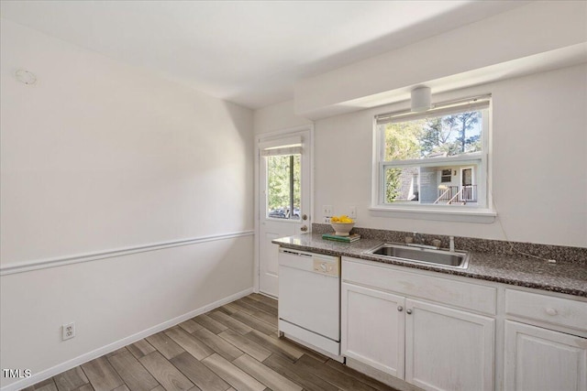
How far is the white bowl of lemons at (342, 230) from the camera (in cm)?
251.2
